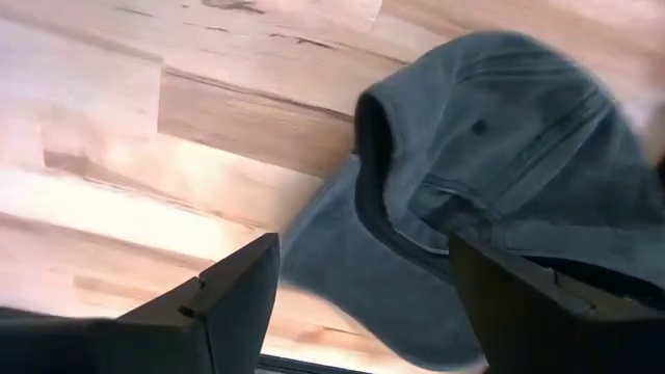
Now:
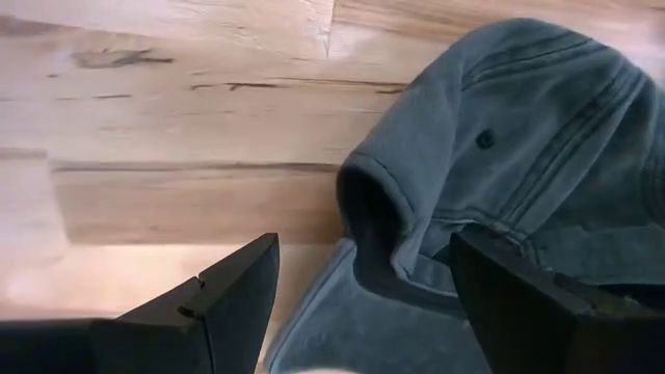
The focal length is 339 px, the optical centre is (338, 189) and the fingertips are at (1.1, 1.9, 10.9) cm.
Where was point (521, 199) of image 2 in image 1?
[501, 184]
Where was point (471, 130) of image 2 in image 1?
[467, 116]
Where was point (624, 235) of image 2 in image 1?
[584, 233]
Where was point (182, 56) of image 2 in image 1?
[272, 11]
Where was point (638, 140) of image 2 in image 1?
[603, 154]
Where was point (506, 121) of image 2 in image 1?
[498, 114]
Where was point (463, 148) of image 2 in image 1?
[460, 130]
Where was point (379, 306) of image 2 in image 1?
[368, 243]
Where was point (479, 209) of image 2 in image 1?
[465, 184]
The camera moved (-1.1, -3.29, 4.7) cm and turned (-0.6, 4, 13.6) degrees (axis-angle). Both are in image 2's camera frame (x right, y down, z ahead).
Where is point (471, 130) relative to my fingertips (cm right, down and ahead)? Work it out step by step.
Same point in image 1: (467, 116)
Lens distortion: small
Without the rotation = (467, 116) rotated by (0.6, -4, -13.6) degrees = (421, 89)
Disparity in x = 421 - 471 = -50 px
Pixels from centre = 421 - 338 = 83 px
Depth = (focal length × move right - pixels from centre × move ahead) / disparity = (339 × (-1.1) - 83 × 4.7) / (-50) = (-372.9 - 390.1) / (-50) = -763 / (-50) = 15.3 cm
Right of the camera = (x - centre x) × depth / focal length = (471 - 338) × 15.3 / 339 = 6.0 cm
Down from the camera = (y - centre y) × depth / focal length = (130 - 189) × 15.3 / 339 = -2.7 cm
Offset = (right, down, depth) - fingertips = (6.0, -2.7, 15.3) - (1.1, 1.9, 10.9) = (4.9, -4.6, 4.4) cm
Between the fingers? no
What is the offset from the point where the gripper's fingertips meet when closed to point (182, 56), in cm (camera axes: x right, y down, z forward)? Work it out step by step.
Same point in image 1: (272, 11)
Lens distortion: small
Without the rotation = (272, 11) rotated by (0.6, -4, -13.6) degrees = (205, 27)
Disparity in y = 27 - 56 = -29 px
Pixels from centre = 27 - 189 = -162 px
Depth = (focal length × move down - pixels from centre × move ahead) / disparity = (339 × (-3.29) - (-162) × 4.7) / (-29) = (-1115.31 - (-761.4)) / (-29) = -353.91 / (-29) = 12.2 cm
Right of the camera = (x - centre x) × depth / focal length = (182 - 338) × 12.2 / 339 = -5.6 cm
Down from the camera = (y - centre y) × depth / focal length = (56 - 189) × 12.2 / 339 = -4.8 cm
Offset = (right, down, depth) - fingertips = (-5.6, -4.8, 12.2) - (1.1, 1.9, 10.9) = (-6.7, -6.7, 1.3) cm
Between the fingers? no
